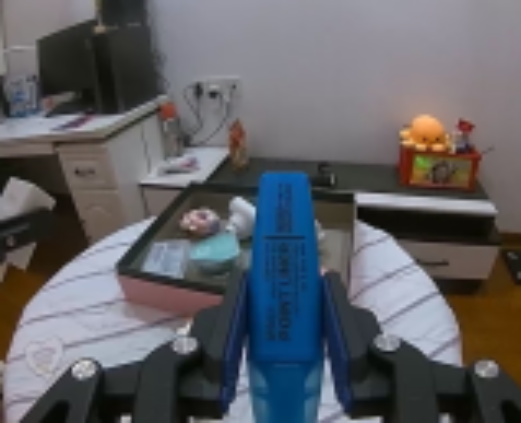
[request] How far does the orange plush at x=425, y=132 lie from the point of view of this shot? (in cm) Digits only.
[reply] 116.2
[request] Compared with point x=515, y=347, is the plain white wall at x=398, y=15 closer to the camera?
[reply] No
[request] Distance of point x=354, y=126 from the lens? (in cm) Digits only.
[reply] 142.8
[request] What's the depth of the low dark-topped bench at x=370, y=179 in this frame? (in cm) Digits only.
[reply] 134.0
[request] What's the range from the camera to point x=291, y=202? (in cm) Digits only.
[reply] 12.4
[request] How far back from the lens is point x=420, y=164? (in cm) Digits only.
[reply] 121.5
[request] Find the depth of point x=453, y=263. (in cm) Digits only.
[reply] 119.4
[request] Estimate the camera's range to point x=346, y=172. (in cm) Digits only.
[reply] 141.0
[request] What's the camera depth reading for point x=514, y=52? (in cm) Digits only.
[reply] 103.1
